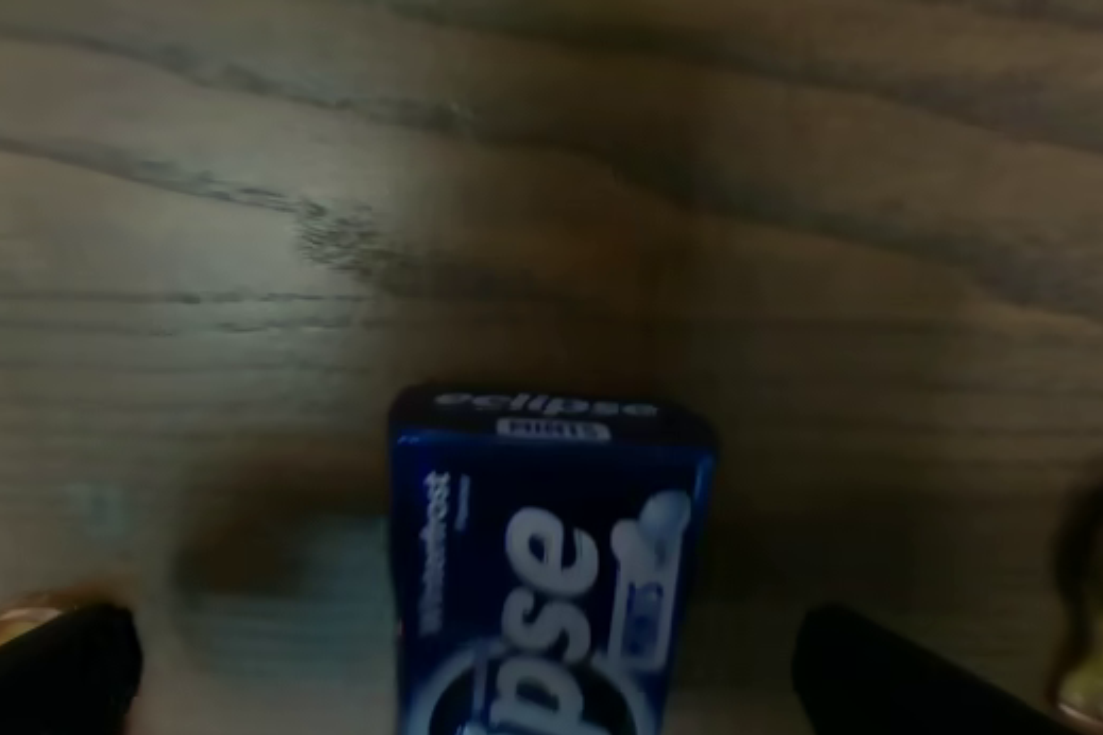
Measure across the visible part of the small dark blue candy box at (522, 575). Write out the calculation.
True span ~ 3.5 cm
Endpoints: (394, 575), (687, 575)
Span in pixels = 687 - 394 = 293 px
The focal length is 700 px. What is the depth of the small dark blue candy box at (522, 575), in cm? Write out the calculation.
Depth = focal length * true span / span in pixels = 700 * 3.5 / 293 = 8.4 cm
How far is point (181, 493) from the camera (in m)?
0.109
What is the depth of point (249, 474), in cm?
10.8
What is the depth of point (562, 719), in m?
0.086
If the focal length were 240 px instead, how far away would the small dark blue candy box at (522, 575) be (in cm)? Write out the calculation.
Depth = focal length * true span / span in pixels = 240 * 3.5 / 293 = 2.9 cm
